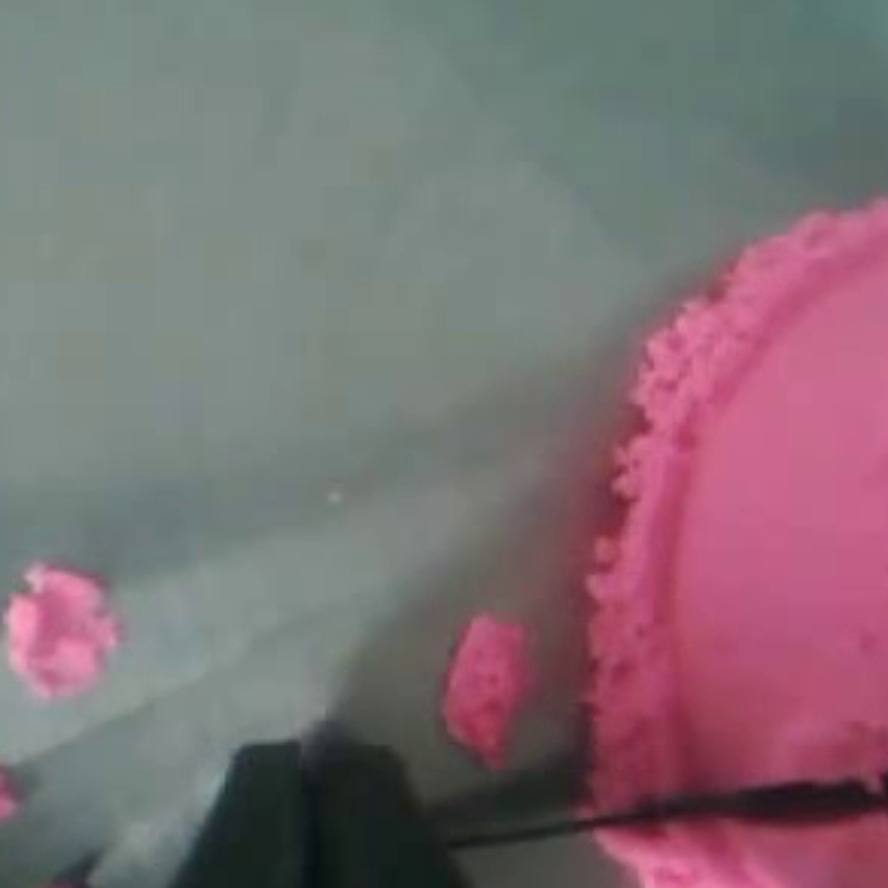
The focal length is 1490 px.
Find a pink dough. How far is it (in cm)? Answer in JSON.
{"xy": [488, 685], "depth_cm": 12.1}
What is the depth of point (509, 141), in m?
0.125
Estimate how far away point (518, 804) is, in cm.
12.1
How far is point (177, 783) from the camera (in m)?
0.116
